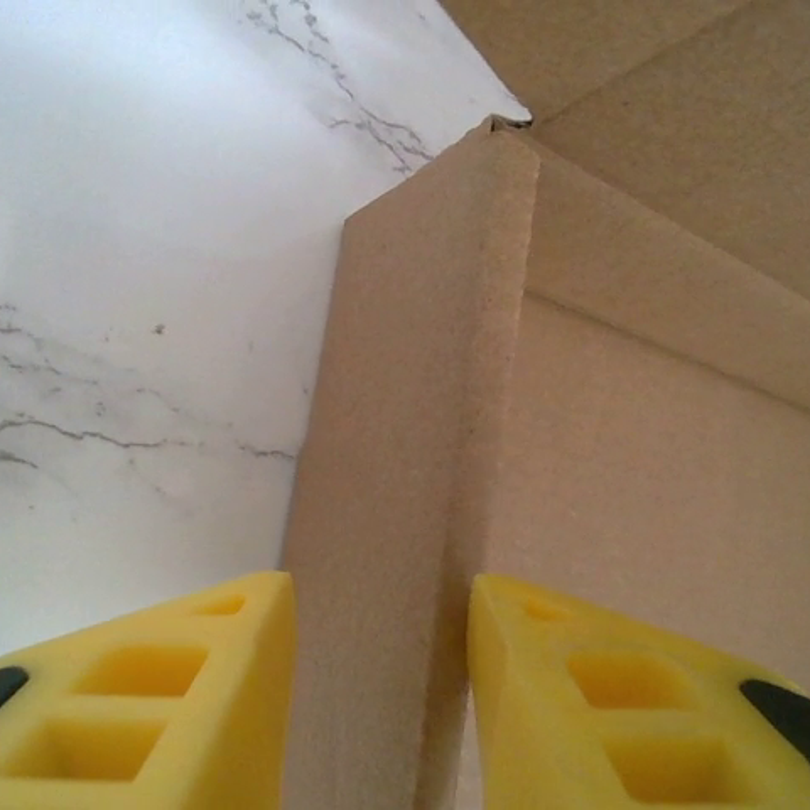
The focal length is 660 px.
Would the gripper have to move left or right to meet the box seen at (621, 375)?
right
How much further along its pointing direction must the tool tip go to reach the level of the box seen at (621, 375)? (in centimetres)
10.3
